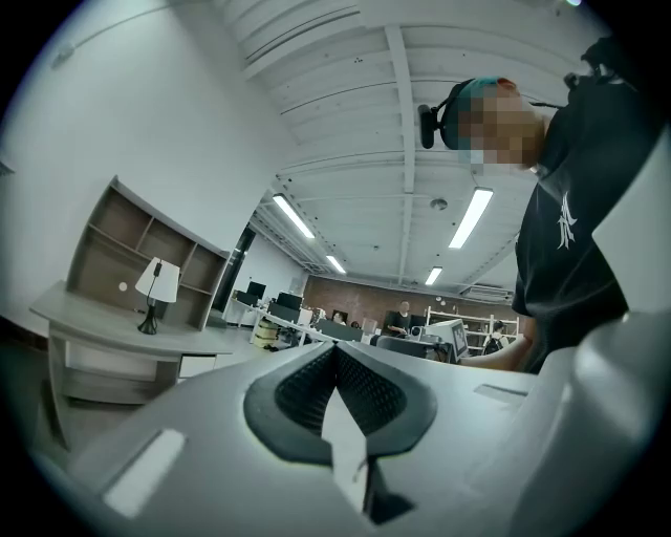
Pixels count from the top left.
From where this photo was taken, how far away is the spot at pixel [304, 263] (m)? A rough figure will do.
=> 5.3 metres
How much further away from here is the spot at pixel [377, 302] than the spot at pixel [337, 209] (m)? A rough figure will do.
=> 2.2 metres
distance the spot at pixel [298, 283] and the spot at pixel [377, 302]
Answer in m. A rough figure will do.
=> 2.8 metres
